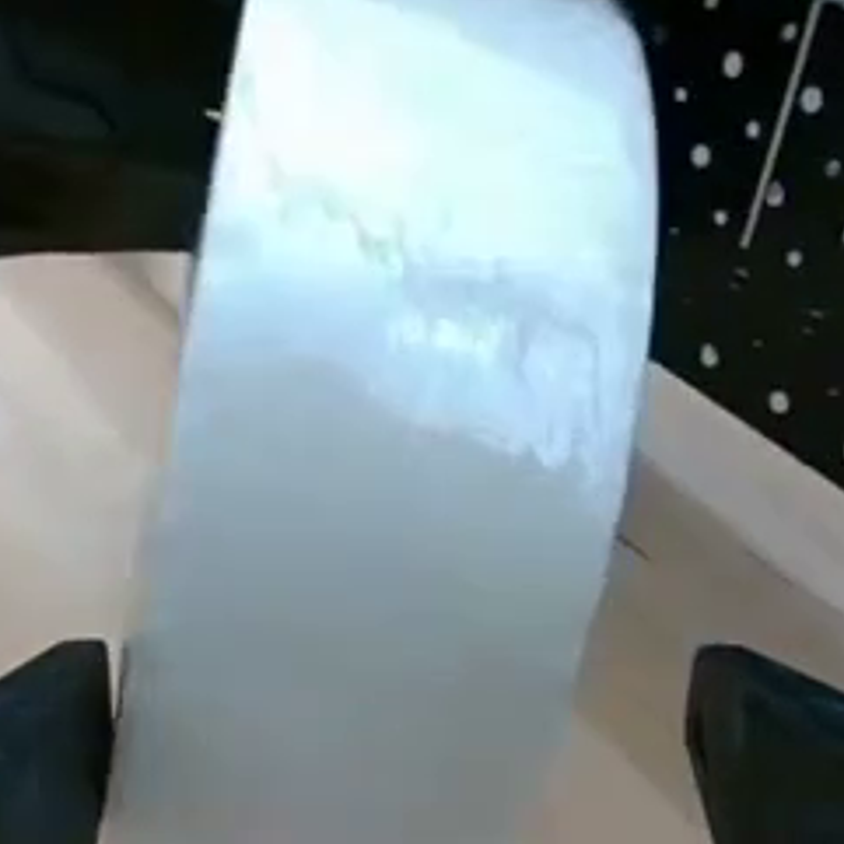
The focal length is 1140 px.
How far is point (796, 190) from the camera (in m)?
0.291
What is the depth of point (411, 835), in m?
0.102
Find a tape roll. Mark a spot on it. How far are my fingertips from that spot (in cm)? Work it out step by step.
Where the fingertips would meet: at (403, 678), depth ≈ 10.9 cm
Tape roll: at (425, 250), depth ≈ 8.9 cm
Forward = object depth - fingertip depth = 8.9 - 10.9 = -2.0 cm
Right of the fingertips ≈ 0.0 cm
Down from the fingertips ≈ -3.7 cm
Distance = √(forward² + right² + down²) = √((-2.0)² + 0.0² + (-3.7)²) = 4.2 cm
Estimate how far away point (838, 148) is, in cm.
27.9
